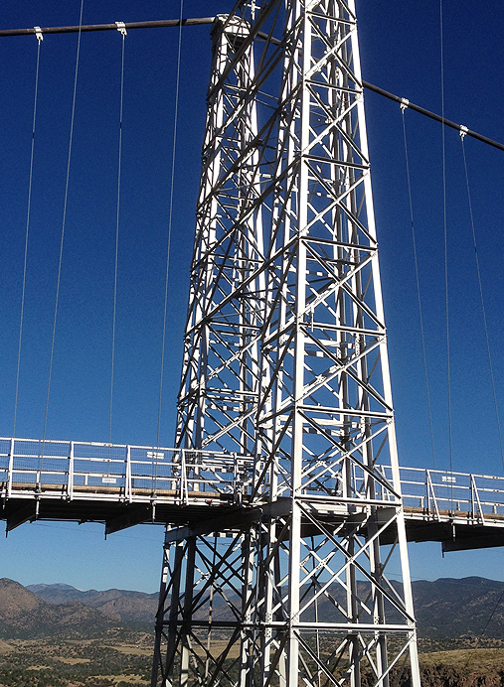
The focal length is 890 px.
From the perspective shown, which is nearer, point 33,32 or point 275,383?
point 275,383

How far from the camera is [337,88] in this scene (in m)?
19.2

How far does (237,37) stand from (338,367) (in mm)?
12244

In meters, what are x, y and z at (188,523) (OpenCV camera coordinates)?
(-1.55, 4.38, 21.79)

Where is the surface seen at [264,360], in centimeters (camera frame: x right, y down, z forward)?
(29, 39, 2018)

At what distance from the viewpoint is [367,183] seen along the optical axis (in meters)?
19.1

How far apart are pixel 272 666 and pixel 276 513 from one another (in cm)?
274

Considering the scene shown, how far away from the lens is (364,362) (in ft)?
59.9

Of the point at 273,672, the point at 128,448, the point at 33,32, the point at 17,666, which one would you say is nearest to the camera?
the point at 273,672

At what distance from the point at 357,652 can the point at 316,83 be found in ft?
37.7

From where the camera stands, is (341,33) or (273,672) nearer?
(273,672)

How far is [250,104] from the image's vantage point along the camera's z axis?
23381 mm

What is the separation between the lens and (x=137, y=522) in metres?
19.9

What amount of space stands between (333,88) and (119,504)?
10007 mm

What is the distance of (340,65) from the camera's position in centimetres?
1940

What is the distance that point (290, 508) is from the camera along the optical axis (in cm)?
1663

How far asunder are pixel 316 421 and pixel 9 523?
7513 mm

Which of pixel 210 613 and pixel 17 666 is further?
pixel 17 666

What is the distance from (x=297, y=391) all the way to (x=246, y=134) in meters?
9.80

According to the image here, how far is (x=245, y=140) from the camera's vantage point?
23.9 m

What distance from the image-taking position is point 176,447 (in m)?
23.6

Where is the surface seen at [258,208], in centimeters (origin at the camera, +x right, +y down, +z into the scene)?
(19, -363, 2388)

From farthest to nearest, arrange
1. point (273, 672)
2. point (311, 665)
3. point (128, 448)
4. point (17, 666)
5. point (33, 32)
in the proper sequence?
point (17, 666), point (311, 665), point (33, 32), point (128, 448), point (273, 672)
